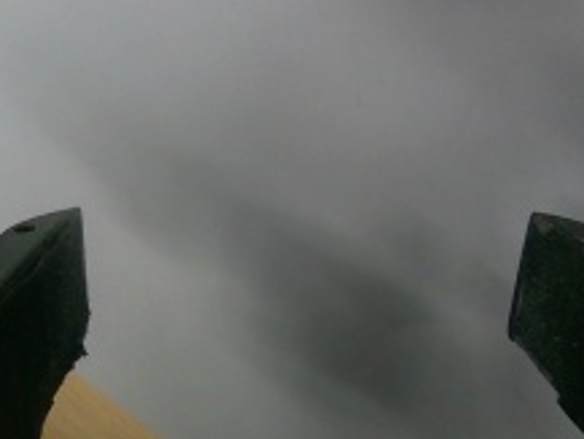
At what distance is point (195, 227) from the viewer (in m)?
0.133

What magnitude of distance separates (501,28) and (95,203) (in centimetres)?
9.6

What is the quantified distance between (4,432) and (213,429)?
0.265ft

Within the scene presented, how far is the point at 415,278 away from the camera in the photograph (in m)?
0.132

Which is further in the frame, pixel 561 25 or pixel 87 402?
pixel 87 402

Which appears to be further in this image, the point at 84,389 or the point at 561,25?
the point at 84,389

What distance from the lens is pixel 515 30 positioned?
4.86 inches

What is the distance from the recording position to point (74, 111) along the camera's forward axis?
5.12 inches

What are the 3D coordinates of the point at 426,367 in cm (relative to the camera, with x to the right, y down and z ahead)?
(3.0, 3.3, 13.5)

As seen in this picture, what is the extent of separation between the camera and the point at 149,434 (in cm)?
14.4

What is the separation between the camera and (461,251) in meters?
0.131

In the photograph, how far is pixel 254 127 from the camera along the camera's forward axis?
5.07 inches

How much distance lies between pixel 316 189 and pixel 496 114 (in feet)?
0.133

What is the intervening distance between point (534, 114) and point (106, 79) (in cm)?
9.2

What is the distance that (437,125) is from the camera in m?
0.127

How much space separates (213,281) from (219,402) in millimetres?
30

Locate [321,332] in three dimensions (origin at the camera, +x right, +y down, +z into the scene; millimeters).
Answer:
(6, 26, 135)

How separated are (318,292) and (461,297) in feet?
0.102

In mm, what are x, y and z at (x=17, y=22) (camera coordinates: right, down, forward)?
(-62, -45, 128)

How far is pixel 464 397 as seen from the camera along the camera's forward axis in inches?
5.33
